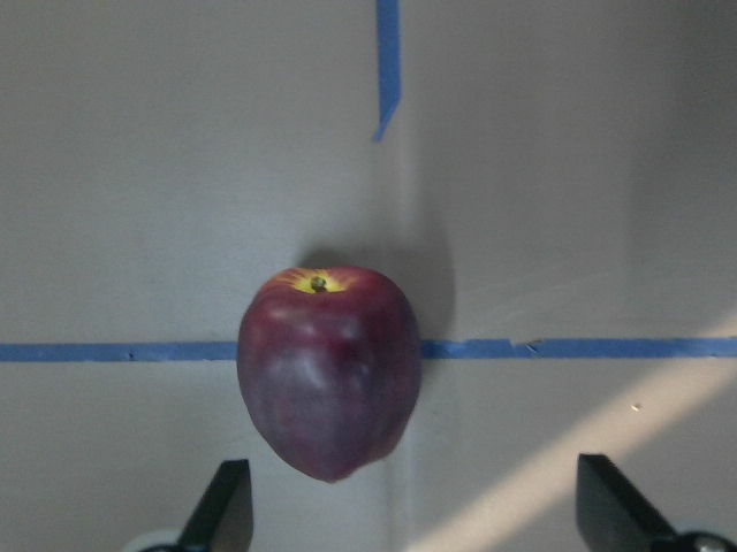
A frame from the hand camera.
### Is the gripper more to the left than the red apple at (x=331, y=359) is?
No

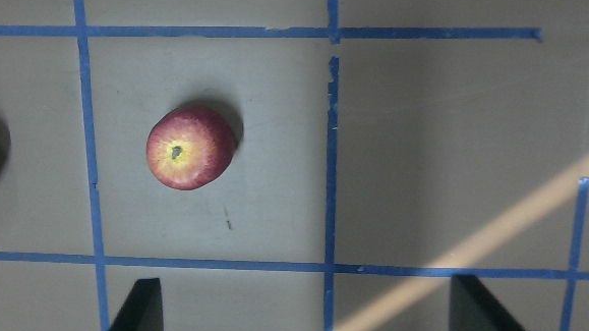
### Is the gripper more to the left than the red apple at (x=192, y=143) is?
No

